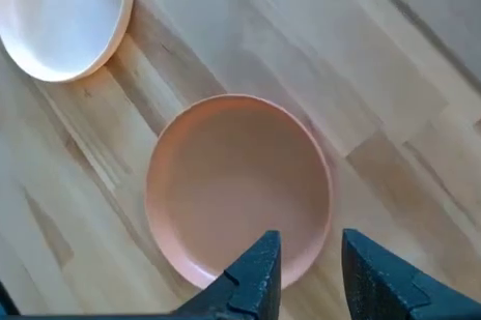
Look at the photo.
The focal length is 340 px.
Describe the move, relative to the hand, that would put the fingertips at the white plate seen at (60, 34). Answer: 26.0 cm to the left, then 8.6 cm up, then 31.7 cm forward
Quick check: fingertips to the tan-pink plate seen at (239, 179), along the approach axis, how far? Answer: 20.9 cm
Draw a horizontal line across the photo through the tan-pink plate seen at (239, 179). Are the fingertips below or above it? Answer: Below
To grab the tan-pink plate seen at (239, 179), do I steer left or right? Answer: Left
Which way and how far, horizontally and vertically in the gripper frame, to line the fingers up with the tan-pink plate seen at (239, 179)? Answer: 4.9 cm to the left, then 5.1 cm down
